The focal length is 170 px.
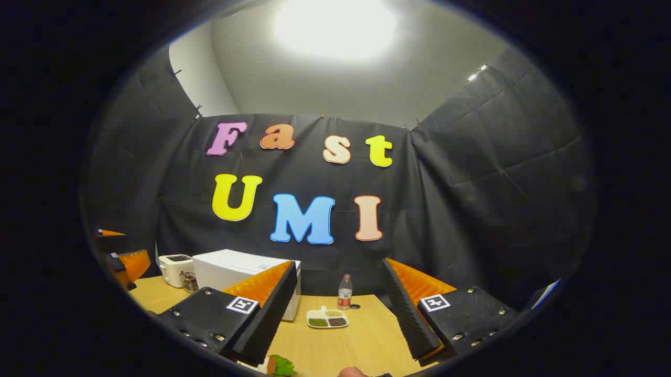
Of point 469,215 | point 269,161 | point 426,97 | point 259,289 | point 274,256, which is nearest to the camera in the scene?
point 259,289

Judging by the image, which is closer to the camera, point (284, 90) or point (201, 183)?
point (201, 183)

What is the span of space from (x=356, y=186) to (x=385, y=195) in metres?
0.193

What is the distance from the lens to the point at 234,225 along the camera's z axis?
0.798m

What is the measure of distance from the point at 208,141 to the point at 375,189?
1.258 meters

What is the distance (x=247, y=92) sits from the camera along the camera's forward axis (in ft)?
6.404

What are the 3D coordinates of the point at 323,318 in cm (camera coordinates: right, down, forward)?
(-5.4, 55.2, 47.6)

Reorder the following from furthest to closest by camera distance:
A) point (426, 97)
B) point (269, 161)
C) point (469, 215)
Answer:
point (426, 97)
point (269, 161)
point (469, 215)

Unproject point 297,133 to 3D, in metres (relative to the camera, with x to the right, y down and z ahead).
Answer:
(-0.276, -0.461, 1.069)

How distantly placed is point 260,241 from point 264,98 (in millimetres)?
2560

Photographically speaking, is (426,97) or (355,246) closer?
(355,246)

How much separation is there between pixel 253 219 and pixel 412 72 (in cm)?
248.3

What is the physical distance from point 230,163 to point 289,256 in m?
0.740

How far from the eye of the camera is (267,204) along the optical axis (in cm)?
87.6

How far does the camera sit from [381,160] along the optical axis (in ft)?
3.569

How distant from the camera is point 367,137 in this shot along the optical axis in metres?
1.151

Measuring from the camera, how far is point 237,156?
0.933 meters

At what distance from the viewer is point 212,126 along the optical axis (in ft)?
3.166

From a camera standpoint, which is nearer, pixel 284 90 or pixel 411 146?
pixel 411 146

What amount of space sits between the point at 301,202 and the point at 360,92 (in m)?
2.165

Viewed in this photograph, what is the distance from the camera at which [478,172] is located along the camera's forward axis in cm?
61.1

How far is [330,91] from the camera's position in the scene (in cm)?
212.2

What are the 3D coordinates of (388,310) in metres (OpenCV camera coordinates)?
(0.227, 0.601, 0.554)
